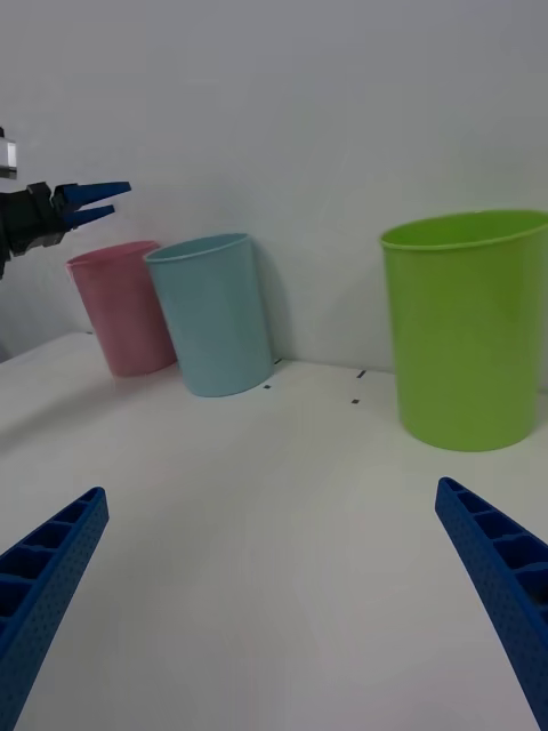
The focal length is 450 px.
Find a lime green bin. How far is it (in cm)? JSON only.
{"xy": [468, 331], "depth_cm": 39.7}
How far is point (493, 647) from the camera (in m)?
0.304
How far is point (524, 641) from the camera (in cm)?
9.9
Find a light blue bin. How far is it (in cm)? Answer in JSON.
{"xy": [218, 324], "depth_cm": 62.5}
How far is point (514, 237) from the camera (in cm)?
34.9
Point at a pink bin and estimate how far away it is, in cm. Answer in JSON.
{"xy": [121, 308], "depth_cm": 74.0}
